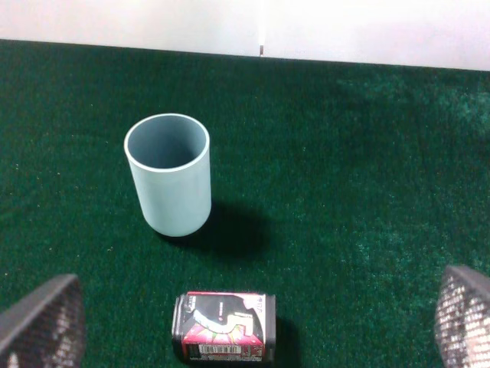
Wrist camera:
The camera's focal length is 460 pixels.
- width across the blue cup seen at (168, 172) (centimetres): 6.6
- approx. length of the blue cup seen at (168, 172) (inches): 4.5
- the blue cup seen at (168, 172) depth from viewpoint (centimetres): 36.9
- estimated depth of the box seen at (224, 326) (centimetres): 34.8
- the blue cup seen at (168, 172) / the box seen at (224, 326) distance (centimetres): 12.7
